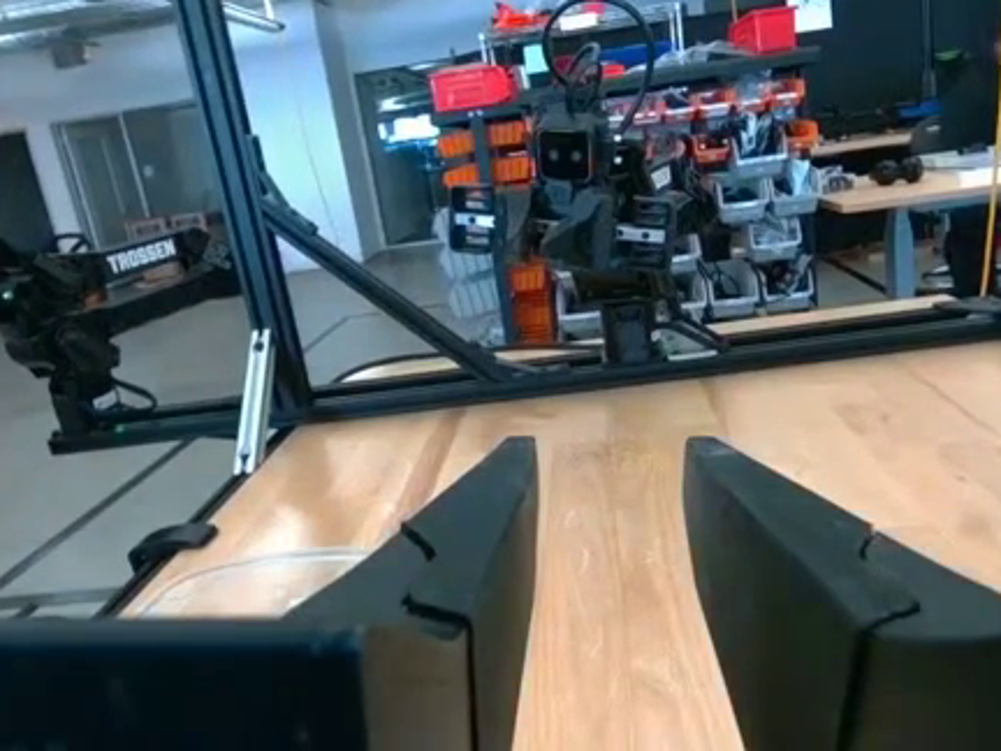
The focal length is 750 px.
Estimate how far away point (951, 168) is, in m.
2.622
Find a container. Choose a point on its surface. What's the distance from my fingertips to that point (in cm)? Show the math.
Where the fingertips would meet: at (608, 466), depth ≈ 10.9 cm
Container: at (765, 31), depth ≈ 242.2 cm
Ahead = object depth - fingertip depth = 242.2 - 10.9 = 231.3 cm
Right of the fingertips ≈ 73.8 cm
Down from the fingertips ≈ -101.7 cm
Straight-line distance = sqrt(ahead^2 + right^2 + down^2) = sqrt(231.3^2 + 73.8^2 + (-101.7)^2) = 263.2 cm
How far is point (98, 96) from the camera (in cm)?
504.0
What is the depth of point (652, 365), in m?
0.740
